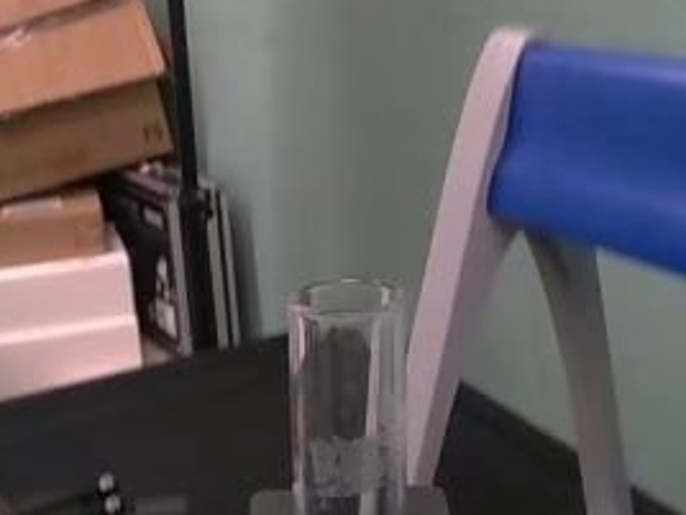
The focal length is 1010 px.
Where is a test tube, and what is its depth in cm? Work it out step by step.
Position in the image: (344, 321)
Opposite edges: (295, 503), (402, 501)
Span in pixels = √((402 - 295)² + (503 - 501)²) = 107 px
Actual span ≈ 1.6 cm
Depth = focal length × actual span / span in pixels = 1010 × 1.6 / 107 = 15.1 cm
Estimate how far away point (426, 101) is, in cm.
119.7
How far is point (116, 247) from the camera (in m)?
1.803
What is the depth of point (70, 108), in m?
1.816
